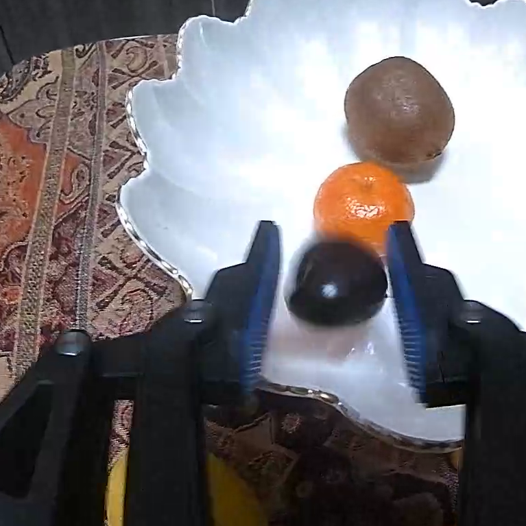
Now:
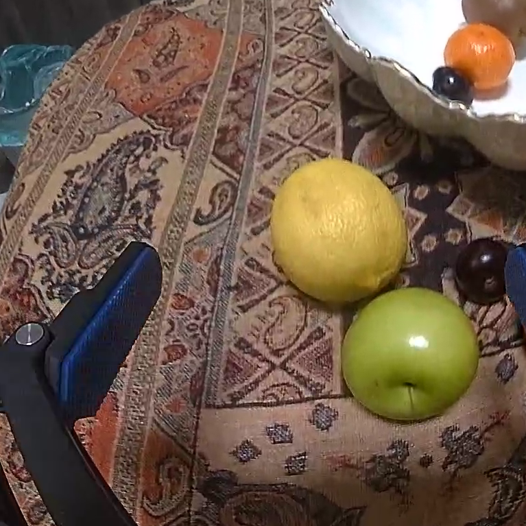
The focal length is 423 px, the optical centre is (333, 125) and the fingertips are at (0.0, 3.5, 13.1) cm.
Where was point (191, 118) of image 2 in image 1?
[12, 306]
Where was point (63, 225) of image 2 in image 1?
out of view
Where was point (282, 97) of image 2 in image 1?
[109, 274]
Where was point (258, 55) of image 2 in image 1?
[82, 194]
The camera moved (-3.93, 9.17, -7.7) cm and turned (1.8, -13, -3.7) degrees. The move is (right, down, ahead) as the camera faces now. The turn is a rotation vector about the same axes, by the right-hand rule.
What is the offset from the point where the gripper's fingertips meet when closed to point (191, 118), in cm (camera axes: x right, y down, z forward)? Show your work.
Same point in image 1: (12, 306)
Lens distortion: too large to triangulate
Depth: about 25.9 cm
Right of the camera: about -9.0 cm
Down from the camera: about -0.5 cm
From the fingertips = (right, down, depth) - fingertips = (-9.0, -0.5, 25.9) - (0.0, 3.5, 13.1) = (-9.0, -4.0, 12.8) cm
If I closed now, would that point be between the fingertips? no
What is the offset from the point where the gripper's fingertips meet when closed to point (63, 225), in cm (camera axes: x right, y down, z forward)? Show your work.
Same point in image 1: out of view, so can't triangulate
Depth: about 19.5 cm
Right of the camera: about -15.0 cm
Down from the camera: about 5.6 cm
From the fingertips = (right, down, depth) - fingertips = (-15.0, 5.6, 19.5) - (0.0, 3.5, 13.1) = (-15.0, 2.1, 6.4) cm
If I closed now, would that point be between the fingertips? no
